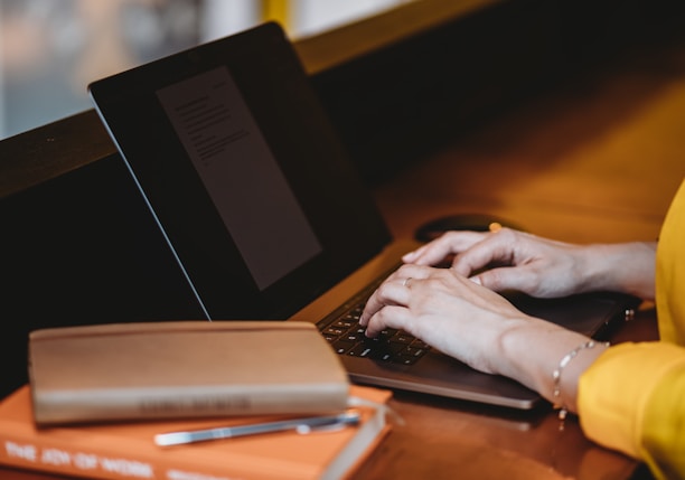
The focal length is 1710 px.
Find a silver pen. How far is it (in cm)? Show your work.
Position in the image: (260, 429)
Edge pixels: (155, 440), (358, 417)
Apparent size = √((358 − 155)² + (440 − 417)²) = 204 px
Actual size ≈ 12.8 cm
Distance = focal length × actual size ÷ apparent size = 1710 × 12.8 ÷ 204 = 107.3 cm
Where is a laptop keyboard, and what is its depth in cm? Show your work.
Position in the image: (365, 346)
Edge pixels: (327, 319), (422, 356)
Apparent size = √((422 − 327)² + (356 − 319)²) = 102 px
Actual size ≈ 7.7 cm
Distance = focal length × actual size ÷ apparent size = 1710 × 7.7 ÷ 102 = 129.1 cm
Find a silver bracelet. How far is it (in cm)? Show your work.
Position in the image: (560, 370)
Edge pixels: (554, 407), (588, 340)
Apparent size = √((588 − 554)² + (407 − 340)²) = 75 px
Actual size ≈ 5.2 cm
Distance = focal length × actual size ÷ apparent size = 1710 × 5.2 ÷ 75 = 118.6 cm
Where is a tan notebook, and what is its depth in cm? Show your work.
Position in the image: (181, 370)
Edge pixels: (29, 373), (343, 368)
Apparent size = √((343 − 29)² + (373 − 368)²) = 314 px
Actual size ≈ 19.6 cm
Distance = focal length × actual size ÷ apparent size = 1710 × 19.6 ÷ 314 = 106.7 cm
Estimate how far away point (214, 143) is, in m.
1.36
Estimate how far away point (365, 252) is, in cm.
150.2
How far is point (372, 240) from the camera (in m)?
1.52
